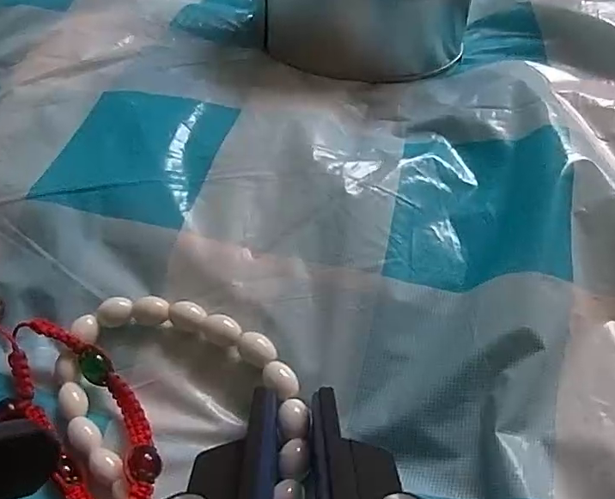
> How far is the spot at pixel [185, 5] located from the spot at pixel [9, 392]?
A) 28.0 cm
B) 41.1 cm
C) 19.0 cm
C) 19.0 cm
> distance camera the spot at pixel [9, 392]
A) 12.0 cm
B) 29.1 cm
C) 18.7 cm
D) 45.2 cm
A) 12.0 cm
> I want the depth gap: how far behind the spot at pixel [471, 442] is the spot at pixel [195, 331]?
A) 2.3 cm
B) 3.3 cm
A) 2.3 cm
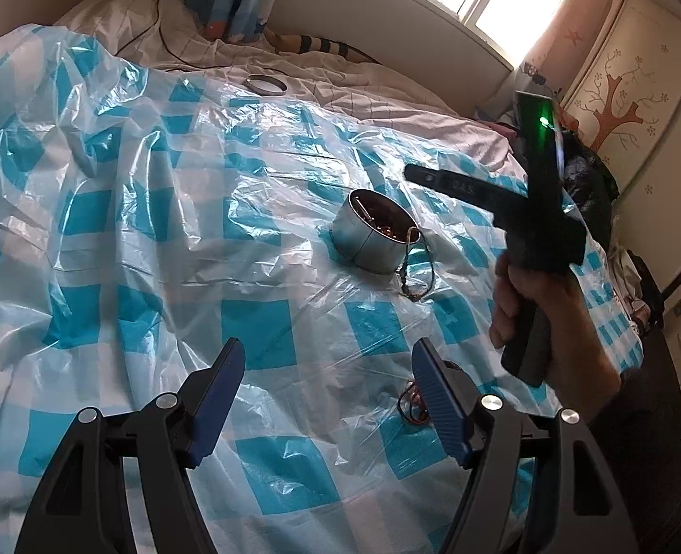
> How far is the spot at pixel [543, 190] located from the spot at pixel [414, 34]?
A) 213.1 cm
B) 61.8 cm
C) 395.7 cm
D) 114.7 cm
D) 114.7 cm
> distance camera the spot at pixel [245, 258]
A) 44.5 cm
B) 24.2 cm
B) 24.2 cm
> I want the depth gap: how far behind the spot at pixel [543, 190] is the spot at pixel [414, 34]?
A) 16.9 cm
B) 69.3 cm
C) 34.2 cm
B) 69.3 cm
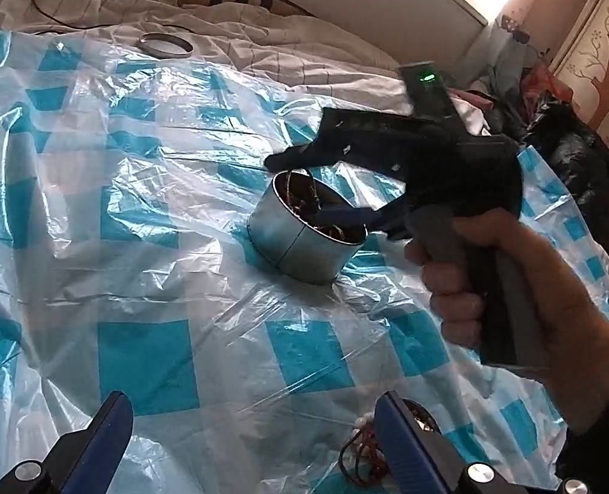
> How far is the spot at pixel [178, 391] located from the spot at pixel [433, 267]?
A) 16.5 cm
B) 9.1 cm
A) 16.5 cm
> distance camera the spot at pixel [190, 222]
A) 60.9 cm
B) 40.9 cm
C) 27.5 cm
D) 18.4 cm
C) 27.5 cm
> I want the depth gap: how far behind the spot at pixel [22, 403] is the spot at pixel [522, 315]?
A) 2.3 cm
B) 4.2 cm
B) 4.2 cm
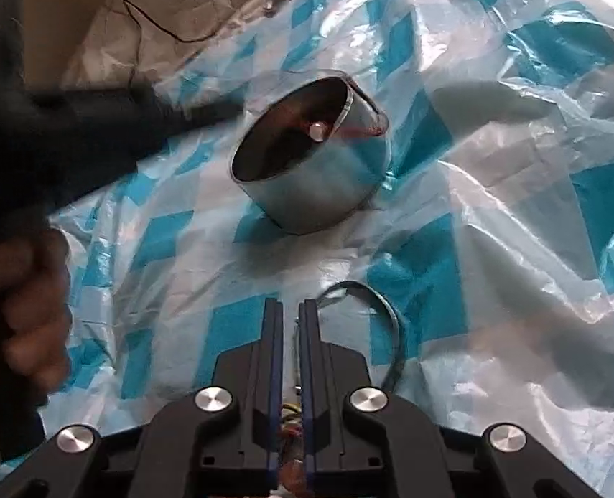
> How far is the spot at pixel [226, 294] located from the spot at pixel [374, 345]?
A) 11.9 cm
B) 6.6 cm
A) 11.9 cm
> distance camera the spot at pixel [374, 345]
A) 11.1 cm
B) 19.1 cm
B) 19.1 cm
> I want the depth gap: how far behind the spot at pixel [505, 166] is the spot at pixel [87, 402]?
A) 14.6 cm
B) 6.5 cm
C) 21.9 cm
D) 9.8 cm
A) 14.6 cm
